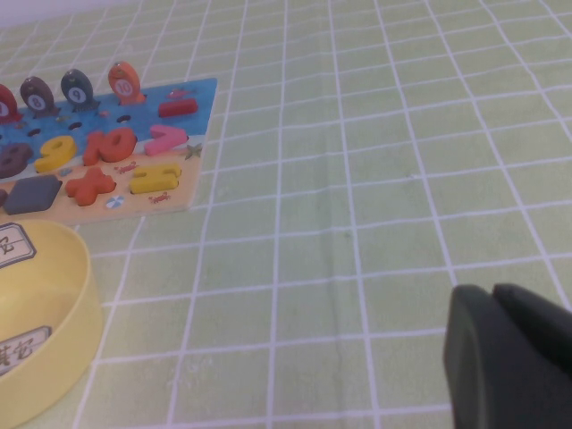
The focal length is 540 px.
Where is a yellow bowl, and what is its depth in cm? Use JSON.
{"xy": [45, 343], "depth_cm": 27.2}
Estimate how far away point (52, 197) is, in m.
0.428
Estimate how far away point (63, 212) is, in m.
0.416
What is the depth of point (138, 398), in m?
0.283
